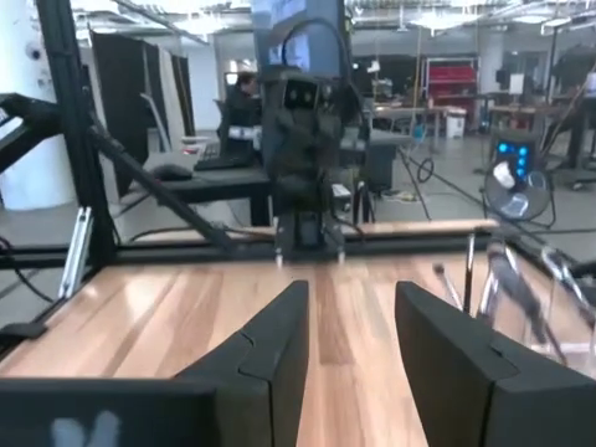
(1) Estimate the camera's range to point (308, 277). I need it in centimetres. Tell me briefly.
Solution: Along the camera's viewing axis, point (308, 277) is 63.8 centimetres out.
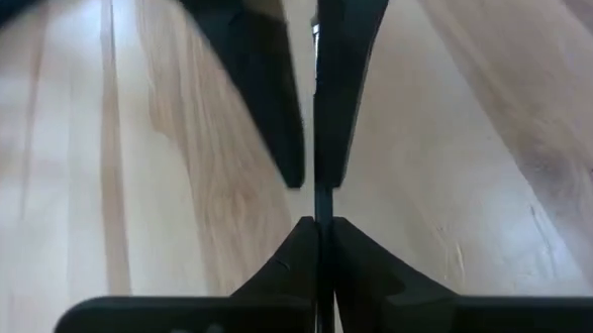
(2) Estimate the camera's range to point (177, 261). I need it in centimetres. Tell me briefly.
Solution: Along the camera's viewing axis, point (177, 261) is 15.3 centimetres out.
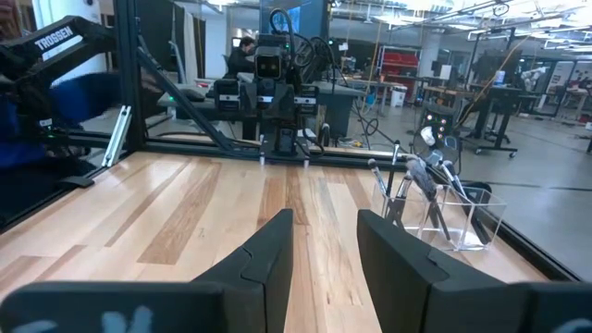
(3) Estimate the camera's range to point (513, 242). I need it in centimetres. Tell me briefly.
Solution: Along the camera's viewing axis, point (513, 242) is 46.5 centimetres out.
